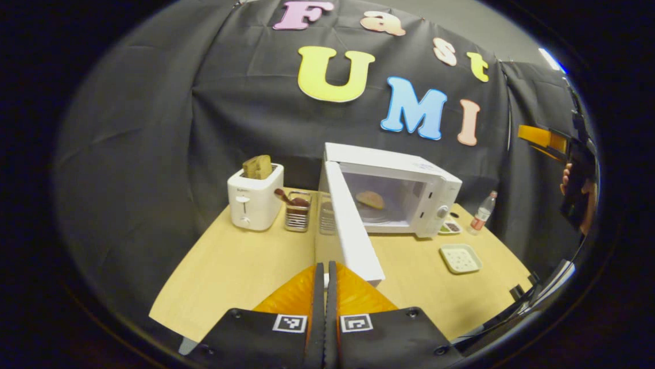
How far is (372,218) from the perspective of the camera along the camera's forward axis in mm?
652

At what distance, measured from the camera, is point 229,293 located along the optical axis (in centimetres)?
29.6

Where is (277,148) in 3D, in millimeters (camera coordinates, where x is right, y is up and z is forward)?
(-219, 181, 768)

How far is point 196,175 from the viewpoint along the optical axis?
2.578 ft

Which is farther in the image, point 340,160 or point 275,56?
point 275,56

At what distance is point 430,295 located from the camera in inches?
13.50

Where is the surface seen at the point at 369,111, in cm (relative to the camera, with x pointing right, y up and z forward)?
(19.5, 38.1, 76.6)

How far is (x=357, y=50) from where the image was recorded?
638 mm

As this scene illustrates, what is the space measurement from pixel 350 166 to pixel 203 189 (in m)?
0.81

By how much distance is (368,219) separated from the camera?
0.64m

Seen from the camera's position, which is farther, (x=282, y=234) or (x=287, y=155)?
(x=287, y=155)

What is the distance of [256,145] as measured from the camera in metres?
0.76

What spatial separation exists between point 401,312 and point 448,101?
3.642 feet

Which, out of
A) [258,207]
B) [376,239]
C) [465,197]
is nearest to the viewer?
[258,207]

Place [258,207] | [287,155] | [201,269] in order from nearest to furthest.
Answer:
[201,269] < [258,207] < [287,155]

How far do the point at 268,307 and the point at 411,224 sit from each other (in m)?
0.63

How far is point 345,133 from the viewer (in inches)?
31.71

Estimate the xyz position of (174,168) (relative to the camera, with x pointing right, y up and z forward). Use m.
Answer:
(-0.692, 0.078, 0.612)

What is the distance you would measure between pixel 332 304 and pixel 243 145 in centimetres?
82.1

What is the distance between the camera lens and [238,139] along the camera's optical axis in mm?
736

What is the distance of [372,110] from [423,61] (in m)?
0.48

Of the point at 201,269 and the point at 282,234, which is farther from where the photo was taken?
the point at 282,234

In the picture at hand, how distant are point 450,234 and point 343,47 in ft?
3.52
